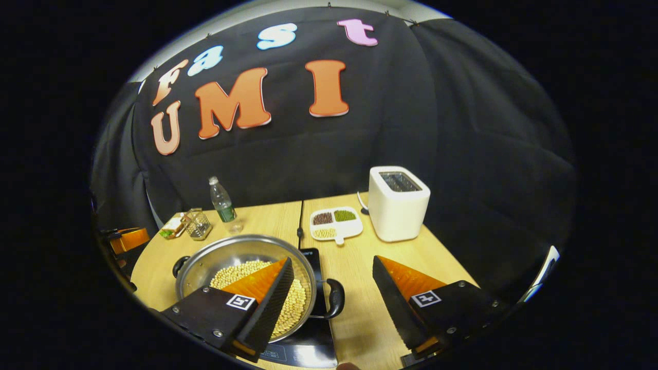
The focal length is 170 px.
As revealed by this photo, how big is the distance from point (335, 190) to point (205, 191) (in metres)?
0.72

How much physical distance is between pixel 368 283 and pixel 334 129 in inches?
26.04

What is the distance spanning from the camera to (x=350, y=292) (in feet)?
1.03

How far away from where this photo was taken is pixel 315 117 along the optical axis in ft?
2.10

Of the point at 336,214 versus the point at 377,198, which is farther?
the point at 336,214

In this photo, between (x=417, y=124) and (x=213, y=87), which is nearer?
(x=213, y=87)

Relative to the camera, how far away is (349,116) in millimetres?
660

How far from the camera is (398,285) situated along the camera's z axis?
0.07 meters

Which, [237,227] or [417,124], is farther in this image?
[417,124]

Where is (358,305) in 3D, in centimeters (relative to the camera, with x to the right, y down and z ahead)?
(6.3, 29.6, 27.5)

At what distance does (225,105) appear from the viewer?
523 mm

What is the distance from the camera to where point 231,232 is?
520 millimetres

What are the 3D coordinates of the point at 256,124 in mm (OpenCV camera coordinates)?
(-312, -314, 602)

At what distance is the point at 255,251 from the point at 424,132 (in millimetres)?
936

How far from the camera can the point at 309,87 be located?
0.57m

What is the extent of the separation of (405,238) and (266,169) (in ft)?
2.14

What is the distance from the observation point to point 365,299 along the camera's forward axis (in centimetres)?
28.8
